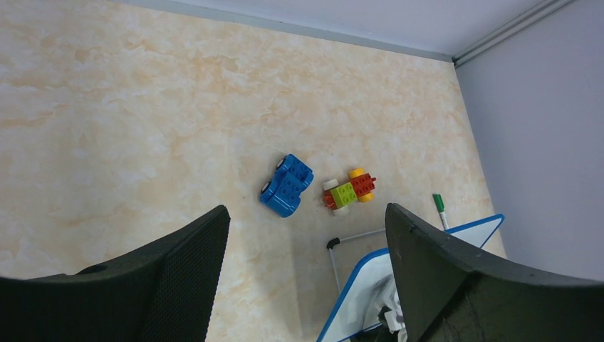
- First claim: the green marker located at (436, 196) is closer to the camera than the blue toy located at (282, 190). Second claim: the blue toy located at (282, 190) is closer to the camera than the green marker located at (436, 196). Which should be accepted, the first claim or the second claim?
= the second claim
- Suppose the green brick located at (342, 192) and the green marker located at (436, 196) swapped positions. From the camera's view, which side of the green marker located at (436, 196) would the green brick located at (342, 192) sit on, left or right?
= right
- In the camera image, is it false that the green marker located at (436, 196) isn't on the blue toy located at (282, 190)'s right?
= yes
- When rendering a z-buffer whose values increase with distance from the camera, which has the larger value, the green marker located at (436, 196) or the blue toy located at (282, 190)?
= the green marker
